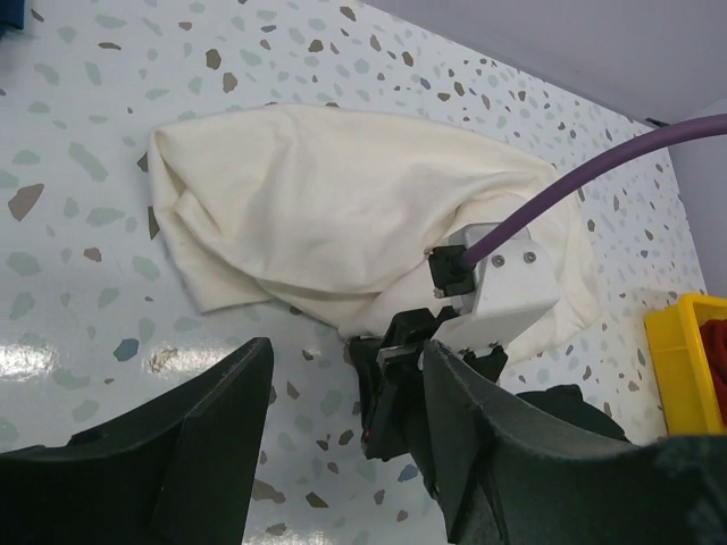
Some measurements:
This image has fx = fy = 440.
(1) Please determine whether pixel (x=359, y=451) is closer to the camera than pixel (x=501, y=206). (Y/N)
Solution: Y
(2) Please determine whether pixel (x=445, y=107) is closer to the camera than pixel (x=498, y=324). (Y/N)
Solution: N
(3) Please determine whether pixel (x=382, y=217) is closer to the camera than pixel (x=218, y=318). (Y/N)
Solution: N
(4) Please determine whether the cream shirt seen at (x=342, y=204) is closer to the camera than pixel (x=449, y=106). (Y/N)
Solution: Y
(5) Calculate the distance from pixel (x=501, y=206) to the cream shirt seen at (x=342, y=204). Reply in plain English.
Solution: Roughly 0.159 m.
